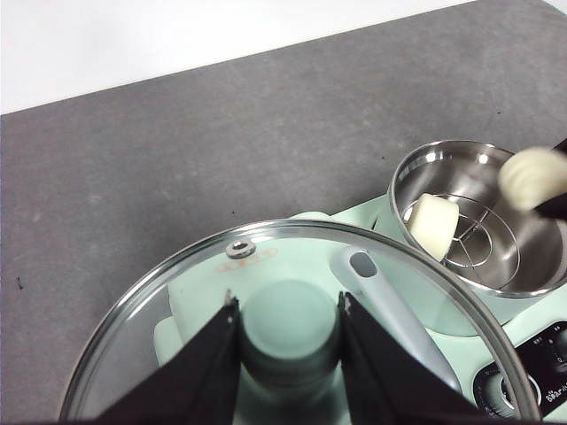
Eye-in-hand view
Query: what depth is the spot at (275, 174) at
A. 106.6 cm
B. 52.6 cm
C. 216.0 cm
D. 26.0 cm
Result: B
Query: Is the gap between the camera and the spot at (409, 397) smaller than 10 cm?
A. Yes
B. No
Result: A
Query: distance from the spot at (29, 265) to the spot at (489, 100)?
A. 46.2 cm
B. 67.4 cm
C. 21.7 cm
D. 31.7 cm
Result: B
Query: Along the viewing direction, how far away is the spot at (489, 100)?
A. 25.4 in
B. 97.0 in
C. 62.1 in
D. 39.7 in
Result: A
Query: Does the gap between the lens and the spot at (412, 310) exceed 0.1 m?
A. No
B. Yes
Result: B
